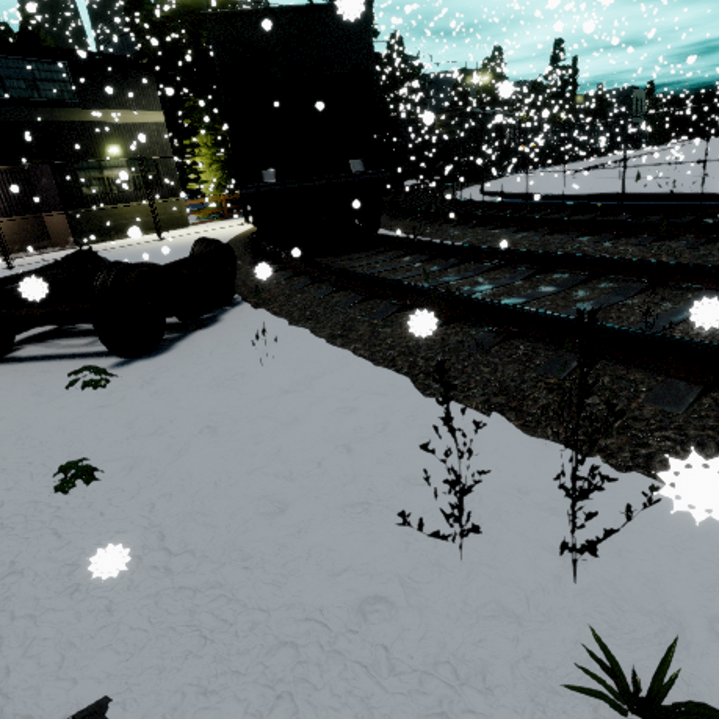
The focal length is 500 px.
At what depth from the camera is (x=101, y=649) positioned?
181 cm

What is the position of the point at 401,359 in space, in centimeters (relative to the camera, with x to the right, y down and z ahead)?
(38, 0, 431)

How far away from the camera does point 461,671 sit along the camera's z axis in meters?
1.61

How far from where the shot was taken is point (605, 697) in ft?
4.61

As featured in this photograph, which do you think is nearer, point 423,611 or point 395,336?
point 423,611

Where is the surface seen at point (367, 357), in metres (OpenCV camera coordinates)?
(0.08, -0.01, 4.53)

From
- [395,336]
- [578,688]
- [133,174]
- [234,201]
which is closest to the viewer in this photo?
[578,688]

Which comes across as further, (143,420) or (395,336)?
(395,336)

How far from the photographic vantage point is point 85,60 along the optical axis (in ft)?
73.1

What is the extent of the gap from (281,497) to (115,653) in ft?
3.44

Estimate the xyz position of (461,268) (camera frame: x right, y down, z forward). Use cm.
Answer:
(152, -133, 734)

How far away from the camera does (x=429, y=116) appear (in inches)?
173

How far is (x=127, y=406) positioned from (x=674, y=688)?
401 centimetres

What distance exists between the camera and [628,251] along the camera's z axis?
23.9ft

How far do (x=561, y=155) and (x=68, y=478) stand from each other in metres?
63.6

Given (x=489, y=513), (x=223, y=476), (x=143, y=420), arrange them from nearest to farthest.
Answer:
(x=489, y=513), (x=223, y=476), (x=143, y=420)

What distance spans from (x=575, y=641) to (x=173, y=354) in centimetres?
476

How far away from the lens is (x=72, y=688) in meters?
1.65

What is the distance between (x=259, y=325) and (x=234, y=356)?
1.11 m

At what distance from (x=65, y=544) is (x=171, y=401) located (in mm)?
1811

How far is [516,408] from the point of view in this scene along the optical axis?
3.21m

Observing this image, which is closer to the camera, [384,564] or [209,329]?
[384,564]

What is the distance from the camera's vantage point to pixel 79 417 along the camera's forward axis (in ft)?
13.6
